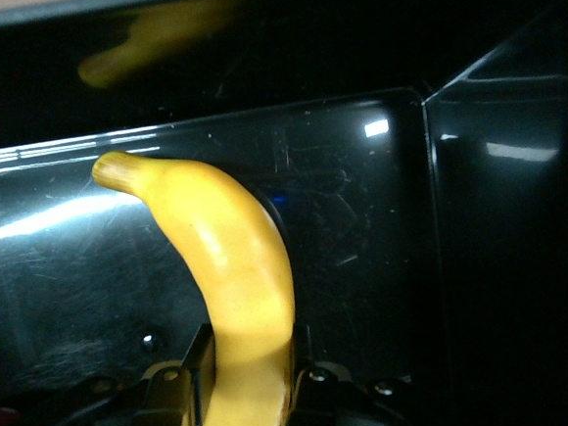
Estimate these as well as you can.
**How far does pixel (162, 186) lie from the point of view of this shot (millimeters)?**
about 148 mm

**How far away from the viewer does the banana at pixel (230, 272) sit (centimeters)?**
about 14.2 cm

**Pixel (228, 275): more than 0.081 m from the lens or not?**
yes

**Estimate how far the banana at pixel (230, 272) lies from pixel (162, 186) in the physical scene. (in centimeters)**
about 4.4 cm

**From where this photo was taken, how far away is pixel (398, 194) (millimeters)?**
about 181 mm

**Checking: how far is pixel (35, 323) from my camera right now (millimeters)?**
about 192 mm

